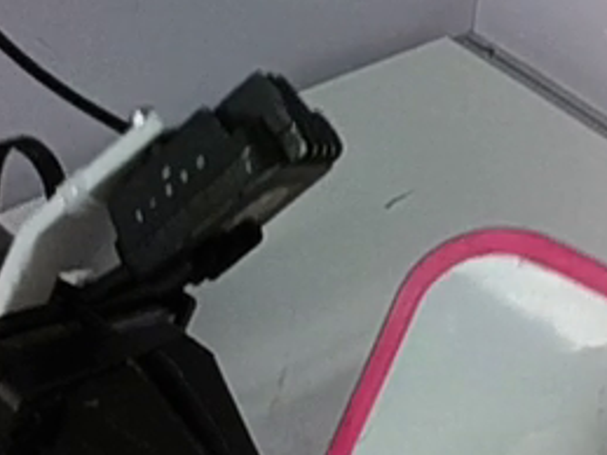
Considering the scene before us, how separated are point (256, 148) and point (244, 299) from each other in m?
0.345

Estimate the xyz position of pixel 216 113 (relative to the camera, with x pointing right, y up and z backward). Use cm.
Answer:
(-1.9, 2.5, -17.6)

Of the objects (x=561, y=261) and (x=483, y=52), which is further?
(x=483, y=52)

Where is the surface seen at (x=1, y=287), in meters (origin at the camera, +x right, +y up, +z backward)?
(-0.075, -0.016, -0.192)

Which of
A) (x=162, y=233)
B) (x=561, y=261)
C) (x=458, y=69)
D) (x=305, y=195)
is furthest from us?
(x=458, y=69)

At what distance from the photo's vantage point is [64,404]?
183 mm

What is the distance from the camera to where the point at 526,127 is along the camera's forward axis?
639mm

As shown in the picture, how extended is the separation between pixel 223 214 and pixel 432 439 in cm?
6.7

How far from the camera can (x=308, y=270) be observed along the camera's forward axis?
52.4 cm

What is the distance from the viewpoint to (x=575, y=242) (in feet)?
1.762

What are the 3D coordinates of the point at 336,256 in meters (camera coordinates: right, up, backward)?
(0.022, -0.019, -0.535)

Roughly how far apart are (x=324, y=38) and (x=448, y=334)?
1.750ft

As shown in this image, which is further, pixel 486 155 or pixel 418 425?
pixel 486 155

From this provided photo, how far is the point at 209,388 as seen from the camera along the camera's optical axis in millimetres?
216

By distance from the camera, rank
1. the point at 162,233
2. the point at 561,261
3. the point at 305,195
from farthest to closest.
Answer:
the point at 305,195 > the point at 162,233 > the point at 561,261

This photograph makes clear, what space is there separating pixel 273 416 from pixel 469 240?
0.985 ft

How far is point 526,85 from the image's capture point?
701mm

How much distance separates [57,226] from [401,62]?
557 millimetres

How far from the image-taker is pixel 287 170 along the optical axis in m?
0.173

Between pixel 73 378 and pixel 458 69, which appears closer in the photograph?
pixel 73 378

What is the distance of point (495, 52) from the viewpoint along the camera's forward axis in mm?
743

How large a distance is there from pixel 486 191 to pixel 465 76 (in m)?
0.159

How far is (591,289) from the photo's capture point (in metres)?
0.155
